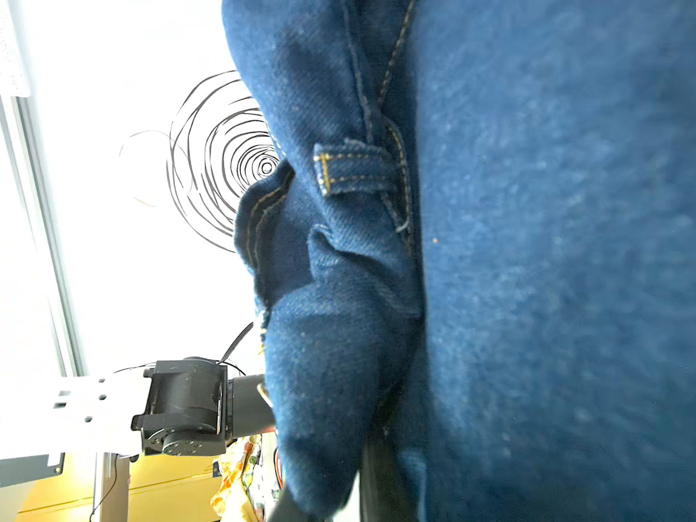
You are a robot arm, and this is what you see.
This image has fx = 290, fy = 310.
1. Need depth of the surface at (61, 350) from the camera. A rough figure will do. Answer in a sentence.
It's 0.56m away.
2. Need depth of the surface at (190, 234) from the camera. A rough figure will do. Answer in a sentence.
It's 0.58m away.
3. Need depth of the surface at (306, 45) from the camera. A rough figure will do. Answer in a sentence.
It's 0.07m away.
4. Need depth of the surface at (195, 212) from the camera. A rough figure will do. Answer in a sentence.
It's 0.57m away.
